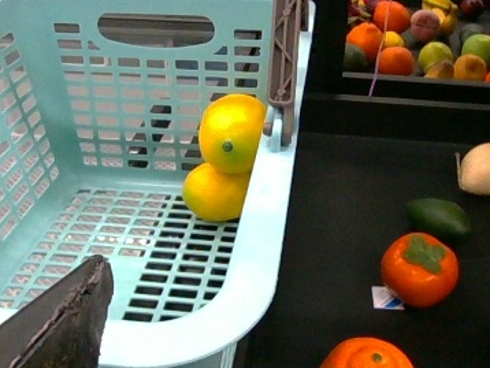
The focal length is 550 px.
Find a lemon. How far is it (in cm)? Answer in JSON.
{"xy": [230, 129], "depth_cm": 42.2}
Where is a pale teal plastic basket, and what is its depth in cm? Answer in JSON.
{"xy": [21, 142], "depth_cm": 47.3}
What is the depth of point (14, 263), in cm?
44.2
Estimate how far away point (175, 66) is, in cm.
49.2
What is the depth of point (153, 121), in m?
0.52
